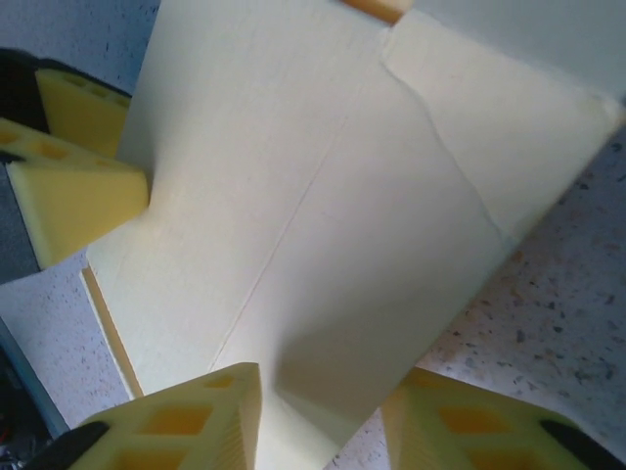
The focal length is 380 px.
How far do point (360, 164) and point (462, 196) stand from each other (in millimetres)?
23

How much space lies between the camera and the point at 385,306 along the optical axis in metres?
0.079

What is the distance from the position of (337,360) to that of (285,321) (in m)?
0.018

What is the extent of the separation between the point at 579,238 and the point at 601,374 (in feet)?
0.105

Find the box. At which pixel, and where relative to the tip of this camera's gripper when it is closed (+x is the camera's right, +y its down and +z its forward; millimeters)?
(323, 196), offset (1, -44, -5)

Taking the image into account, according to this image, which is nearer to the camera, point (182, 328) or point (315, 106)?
point (315, 106)

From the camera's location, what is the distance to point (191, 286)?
12.2cm

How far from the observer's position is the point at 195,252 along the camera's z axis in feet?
0.395

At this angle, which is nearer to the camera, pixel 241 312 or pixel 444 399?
pixel 444 399

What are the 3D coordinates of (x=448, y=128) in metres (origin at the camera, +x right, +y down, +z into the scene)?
(0.024, -0.020, 0.068)

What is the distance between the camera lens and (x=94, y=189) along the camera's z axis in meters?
0.119

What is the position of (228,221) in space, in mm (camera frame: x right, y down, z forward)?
(-25, -5, 109)

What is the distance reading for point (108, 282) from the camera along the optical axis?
0.541 ft

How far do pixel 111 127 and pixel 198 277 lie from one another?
97 mm

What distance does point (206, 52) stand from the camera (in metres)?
0.113

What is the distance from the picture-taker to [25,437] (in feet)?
1.181

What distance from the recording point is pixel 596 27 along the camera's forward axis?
0.054 m
